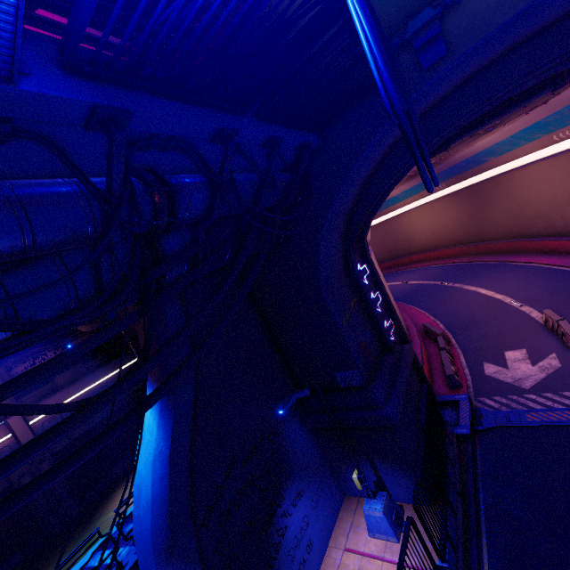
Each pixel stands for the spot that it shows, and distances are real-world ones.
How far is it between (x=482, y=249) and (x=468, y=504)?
97.0 ft

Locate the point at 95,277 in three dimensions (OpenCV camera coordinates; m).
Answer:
(-2.91, -0.12, 4.39)

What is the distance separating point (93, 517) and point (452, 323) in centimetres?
2279

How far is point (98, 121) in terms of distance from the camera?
306 cm

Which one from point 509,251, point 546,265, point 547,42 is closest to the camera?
point 547,42

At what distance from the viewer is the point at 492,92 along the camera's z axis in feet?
25.4

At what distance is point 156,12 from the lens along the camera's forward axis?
266 cm

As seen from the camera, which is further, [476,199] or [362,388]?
[476,199]

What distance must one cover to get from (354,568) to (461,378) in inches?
394

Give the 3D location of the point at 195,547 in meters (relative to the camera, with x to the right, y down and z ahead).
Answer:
(-2.07, 6.07, 6.60)

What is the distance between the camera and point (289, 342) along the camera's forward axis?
10.9 m

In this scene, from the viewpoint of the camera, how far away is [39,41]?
265cm

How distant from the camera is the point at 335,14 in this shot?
3848 millimetres

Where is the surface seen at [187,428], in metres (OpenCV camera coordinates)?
(-2.50, 3.69, 7.32)

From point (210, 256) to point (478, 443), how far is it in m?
12.6

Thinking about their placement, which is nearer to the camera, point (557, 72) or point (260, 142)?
point (260, 142)

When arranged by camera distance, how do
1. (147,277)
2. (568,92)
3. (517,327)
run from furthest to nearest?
1. (517,327)
2. (568,92)
3. (147,277)

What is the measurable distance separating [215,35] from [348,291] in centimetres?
918

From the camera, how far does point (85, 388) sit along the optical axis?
1181 cm

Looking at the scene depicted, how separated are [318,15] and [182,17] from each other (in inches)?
74.9

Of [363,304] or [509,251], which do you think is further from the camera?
[509,251]

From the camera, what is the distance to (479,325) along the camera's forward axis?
62.6 feet

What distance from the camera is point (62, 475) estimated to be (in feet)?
10.5
